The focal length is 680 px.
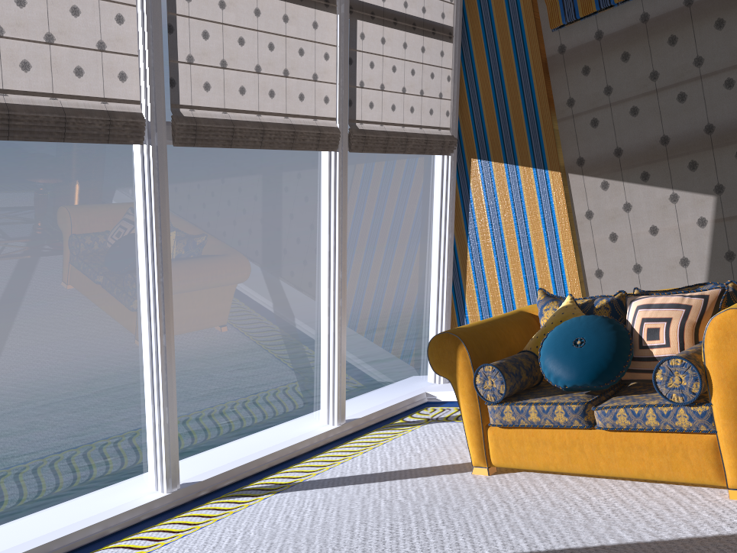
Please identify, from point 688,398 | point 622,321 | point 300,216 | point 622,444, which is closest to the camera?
point 688,398

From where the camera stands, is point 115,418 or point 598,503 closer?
point 598,503

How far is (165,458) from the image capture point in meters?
4.20

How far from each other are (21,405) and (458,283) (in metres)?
21.3

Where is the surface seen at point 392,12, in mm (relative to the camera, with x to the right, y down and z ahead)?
(183, -2038, 5261)

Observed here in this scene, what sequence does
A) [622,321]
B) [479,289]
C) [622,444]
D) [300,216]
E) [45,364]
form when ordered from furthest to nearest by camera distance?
[300,216] → [45,364] → [479,289] → [622,321] → [622,444]

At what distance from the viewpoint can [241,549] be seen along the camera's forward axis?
3271mm

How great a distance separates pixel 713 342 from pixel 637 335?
56cm

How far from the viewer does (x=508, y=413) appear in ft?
11.6

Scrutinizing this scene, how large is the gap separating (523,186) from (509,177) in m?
0.15

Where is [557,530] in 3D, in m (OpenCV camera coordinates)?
(0.80, 1.08, 2.84)

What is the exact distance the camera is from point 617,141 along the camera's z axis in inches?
202

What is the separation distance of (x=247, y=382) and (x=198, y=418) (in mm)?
2384

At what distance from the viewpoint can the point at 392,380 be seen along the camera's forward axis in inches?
1223

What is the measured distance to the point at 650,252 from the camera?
5.06m

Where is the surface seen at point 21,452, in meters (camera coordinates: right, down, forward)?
(-11.64, 5.90, 22.94)

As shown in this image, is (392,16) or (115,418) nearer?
(392,16)

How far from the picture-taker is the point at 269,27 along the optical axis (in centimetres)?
441

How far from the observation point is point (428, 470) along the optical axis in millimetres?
4013

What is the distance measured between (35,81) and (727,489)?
149 inches

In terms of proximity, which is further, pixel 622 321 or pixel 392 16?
pixel 392 16

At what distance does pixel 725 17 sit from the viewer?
4551 millimetres

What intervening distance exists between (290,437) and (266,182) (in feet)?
61.2
